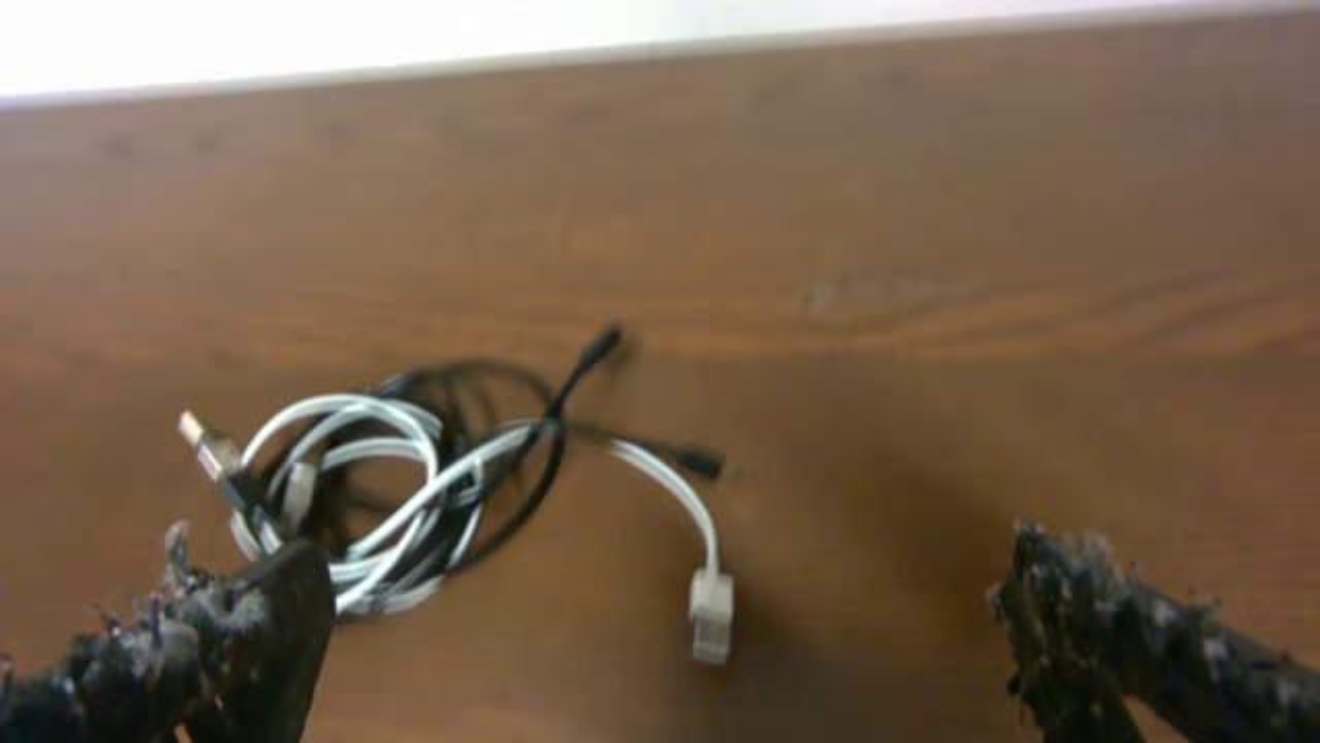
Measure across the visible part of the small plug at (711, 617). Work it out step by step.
Actual size ≈ 2.8 cm
Opposite edges: (711, 572), (711, 661)
Apparent size = 661 − 572 = 89 px
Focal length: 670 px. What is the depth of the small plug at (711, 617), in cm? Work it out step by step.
Distance from the camera = focal length × actual size / apparent size = 670 × 2.8 / 89 = 21.1 cm
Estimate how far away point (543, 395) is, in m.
0.302
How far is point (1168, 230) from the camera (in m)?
0.322
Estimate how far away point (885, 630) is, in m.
0.216
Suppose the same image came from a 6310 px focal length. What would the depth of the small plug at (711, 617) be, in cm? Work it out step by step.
Distance from the camera = focal length × actual size / apparent size = 6310 × 2.8 / 89 = 198.5 cm
